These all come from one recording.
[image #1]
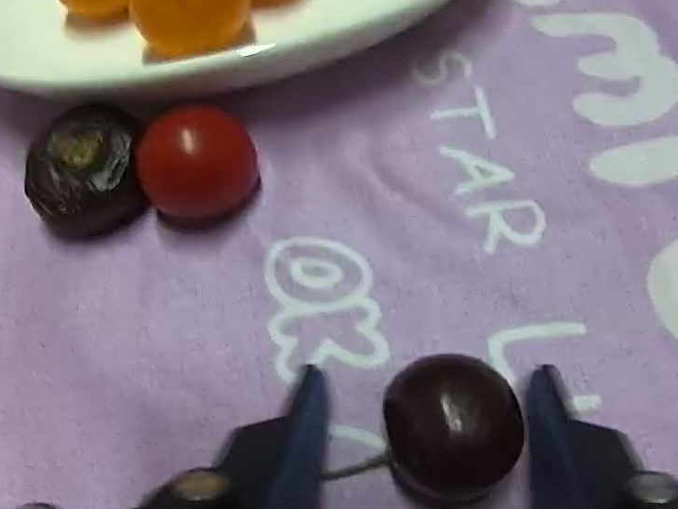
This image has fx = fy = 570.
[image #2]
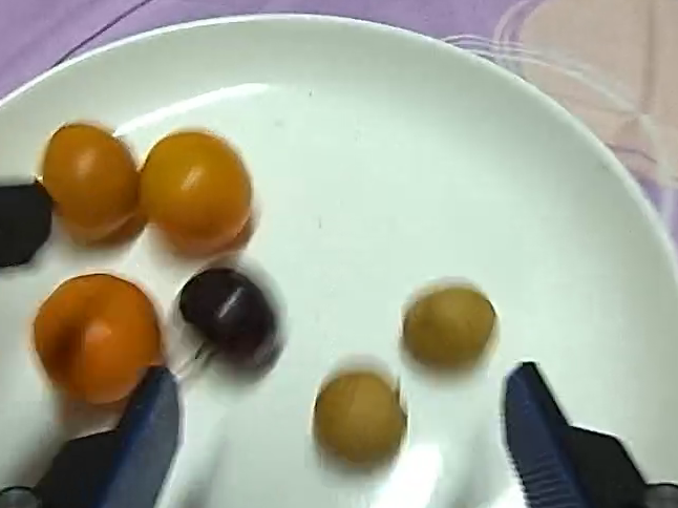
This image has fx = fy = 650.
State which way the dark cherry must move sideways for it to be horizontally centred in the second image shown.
right
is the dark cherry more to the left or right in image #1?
right
